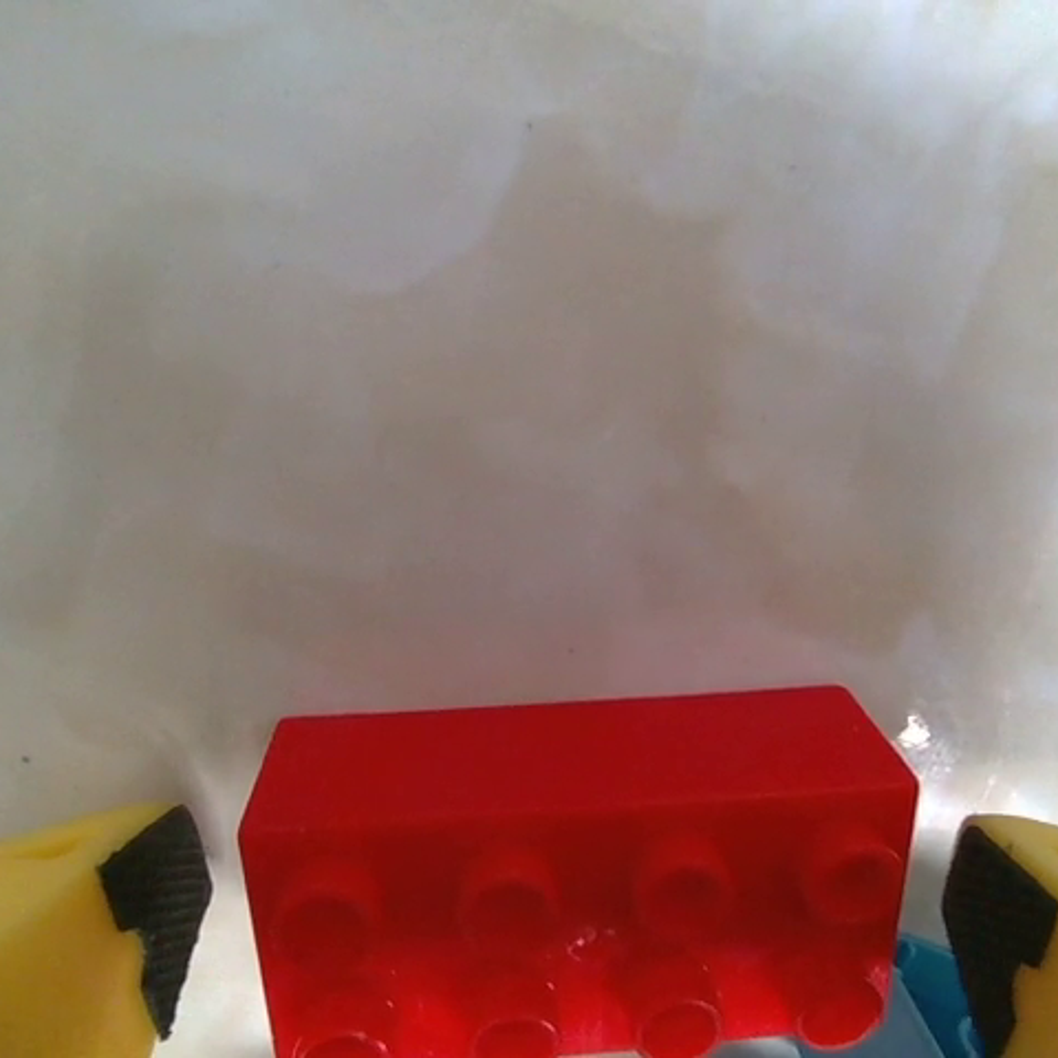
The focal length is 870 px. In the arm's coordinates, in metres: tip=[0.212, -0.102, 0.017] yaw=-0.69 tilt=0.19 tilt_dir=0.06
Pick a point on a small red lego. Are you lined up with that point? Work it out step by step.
Small red lego: pixel (655, 876)
Going straight down, the gripper lands at: (572, 852)
Gap right in the picture ≈ 0.004 m
Gap up in the picture ≈ 0.009 m (as if seen from straight overhead; perspective puts the point's pixel below the landing spot)
Picture right, in the arm's axes = (cos(yaw), sin(yaw)) = (cos(-0.69), sin(-0.69)) = (0.771, -0.637)
Picture up, in the arm's axes = (-sin(yaw), cos(yaw)) = (0.637, 0.771)
Move = gap right × picture right + gap up × picture up = 0.004 × (0.771, -0.637) + 0.009 × (0.637, 0.771) = (0.009, 0.004) m
Goal = tip + move = (0.212, -0.102) + (0.009, 0.004) = (0.221, -0.098) m
Distance to move = √(0.009² + 0.004²) = 0.010 m
Lined up (within 0.02 m)? 0.010 < 0.02, so yes
